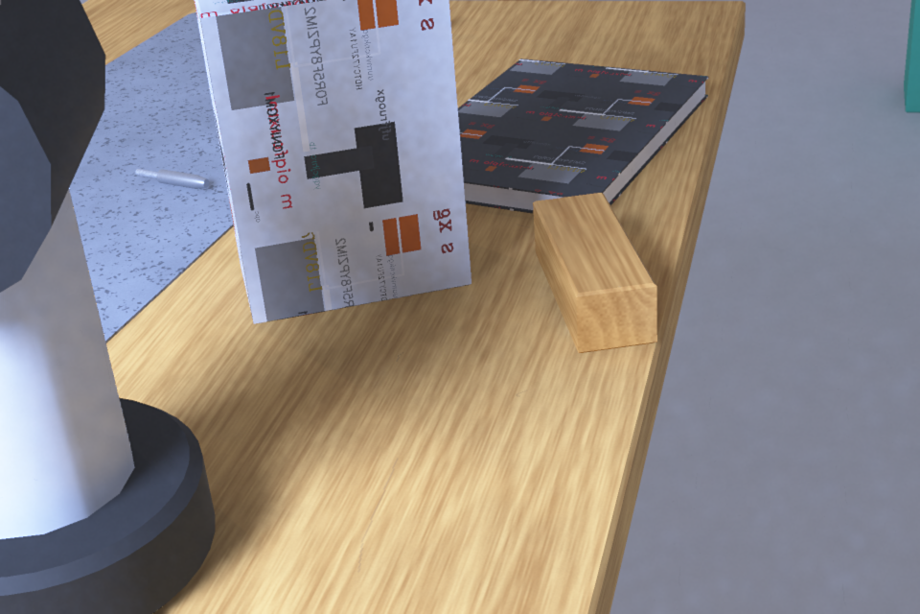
Query: If I'm looking through this camera, how far away is the block seen at (595, 273)?
Result: 575 millimeters.
Query: If I'm looking through this camera, how far away is the plug seen at (175, 178)?
Result: 758 millimeters.
Query: If I'm looking through this camera, how far away is the spot at (879, 412)?
Result: 1882 millimeters.
